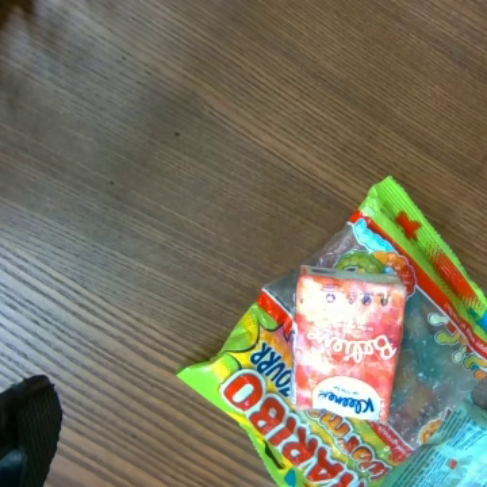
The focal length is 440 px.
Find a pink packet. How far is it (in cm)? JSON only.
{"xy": [349, 302], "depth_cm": 20.7}
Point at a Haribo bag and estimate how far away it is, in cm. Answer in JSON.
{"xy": [322, 448], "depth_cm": 24.9}
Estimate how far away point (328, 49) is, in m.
0.244
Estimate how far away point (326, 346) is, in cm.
21.3
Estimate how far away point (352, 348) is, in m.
0.211
